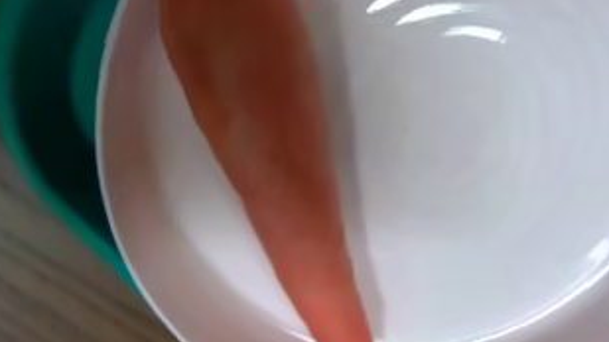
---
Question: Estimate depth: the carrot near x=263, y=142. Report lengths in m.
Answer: 0.148

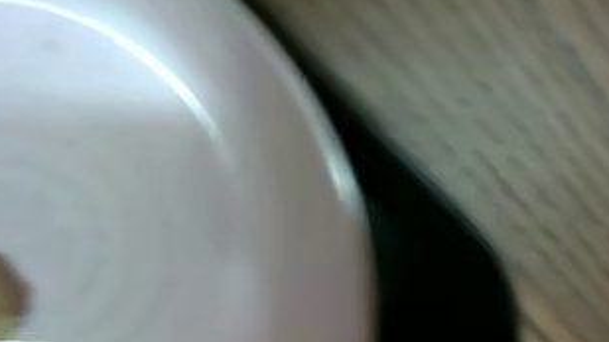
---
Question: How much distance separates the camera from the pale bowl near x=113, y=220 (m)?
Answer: 0.126

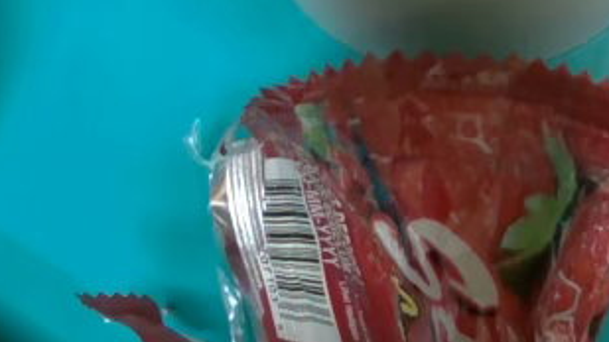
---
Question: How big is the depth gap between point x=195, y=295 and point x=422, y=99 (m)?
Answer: 0.063

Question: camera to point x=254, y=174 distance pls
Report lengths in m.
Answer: 0.109

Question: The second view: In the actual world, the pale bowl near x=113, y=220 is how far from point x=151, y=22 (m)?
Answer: 0.038

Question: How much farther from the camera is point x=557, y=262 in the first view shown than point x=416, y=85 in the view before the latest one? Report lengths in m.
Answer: 0.074

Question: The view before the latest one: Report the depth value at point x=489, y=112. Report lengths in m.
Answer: 0.133

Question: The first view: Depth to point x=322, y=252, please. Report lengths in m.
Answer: 0.167

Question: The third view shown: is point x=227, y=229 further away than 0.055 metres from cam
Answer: Yep.

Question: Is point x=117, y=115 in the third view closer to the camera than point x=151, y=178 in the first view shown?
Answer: Yep.

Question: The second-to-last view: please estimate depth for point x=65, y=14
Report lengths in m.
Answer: 0.119

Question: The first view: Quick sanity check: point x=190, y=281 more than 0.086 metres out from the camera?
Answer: Yep.

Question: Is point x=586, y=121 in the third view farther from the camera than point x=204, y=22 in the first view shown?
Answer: Nope.

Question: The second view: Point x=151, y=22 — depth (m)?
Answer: 0.119

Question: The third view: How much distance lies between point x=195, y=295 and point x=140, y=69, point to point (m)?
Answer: 0.045

